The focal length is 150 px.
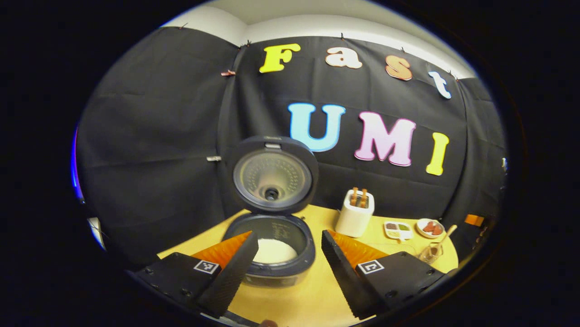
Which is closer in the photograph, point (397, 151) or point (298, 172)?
point (298, 172)

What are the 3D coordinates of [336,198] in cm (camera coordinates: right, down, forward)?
(26.1, 21.6, 77.6)

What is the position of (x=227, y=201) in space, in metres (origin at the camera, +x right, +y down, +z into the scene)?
(-0.462, 0.303, 0.953)

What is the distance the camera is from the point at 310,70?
2.331 feet

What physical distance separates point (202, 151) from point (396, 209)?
1.29 m

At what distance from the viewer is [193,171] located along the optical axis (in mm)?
744

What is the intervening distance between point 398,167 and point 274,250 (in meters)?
0.77

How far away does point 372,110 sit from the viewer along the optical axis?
0.65m

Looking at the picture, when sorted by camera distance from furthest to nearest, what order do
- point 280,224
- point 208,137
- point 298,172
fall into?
point 208,137 > point 280,224 > point 298,172

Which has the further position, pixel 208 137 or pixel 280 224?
pixel 208 137

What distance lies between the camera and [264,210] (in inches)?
15.50

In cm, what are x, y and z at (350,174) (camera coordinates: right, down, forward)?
(32.4, 5.5, 74.1)

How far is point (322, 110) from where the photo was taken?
735 millimetres

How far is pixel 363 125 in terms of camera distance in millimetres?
685

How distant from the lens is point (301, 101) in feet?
2.50

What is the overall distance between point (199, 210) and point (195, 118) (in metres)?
0.68

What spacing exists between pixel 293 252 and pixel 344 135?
0.66 metres

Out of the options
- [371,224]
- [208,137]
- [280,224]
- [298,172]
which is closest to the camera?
[298,172]

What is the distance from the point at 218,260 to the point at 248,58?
1283 mm

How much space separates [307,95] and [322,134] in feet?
0.91

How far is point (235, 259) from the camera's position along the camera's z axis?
0.08m

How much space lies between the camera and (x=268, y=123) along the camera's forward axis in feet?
2.76

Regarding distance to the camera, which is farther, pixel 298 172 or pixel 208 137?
pixel 208 137
